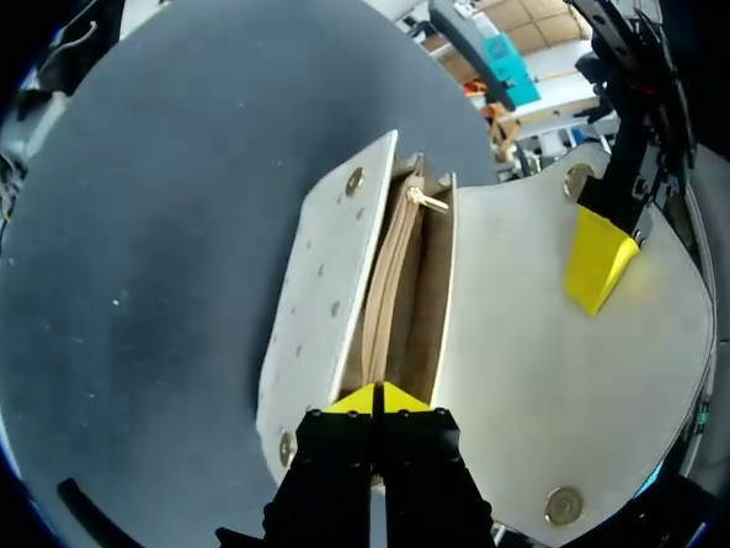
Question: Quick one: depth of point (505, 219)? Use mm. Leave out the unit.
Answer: 134

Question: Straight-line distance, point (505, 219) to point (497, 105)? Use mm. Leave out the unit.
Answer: 3434

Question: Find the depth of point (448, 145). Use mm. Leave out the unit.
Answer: 409

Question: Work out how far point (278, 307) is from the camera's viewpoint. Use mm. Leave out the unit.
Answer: 188

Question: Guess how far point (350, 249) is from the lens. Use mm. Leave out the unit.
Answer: 120

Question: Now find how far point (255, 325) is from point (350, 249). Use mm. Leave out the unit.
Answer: 115

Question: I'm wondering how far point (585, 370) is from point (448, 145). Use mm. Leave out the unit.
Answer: 430

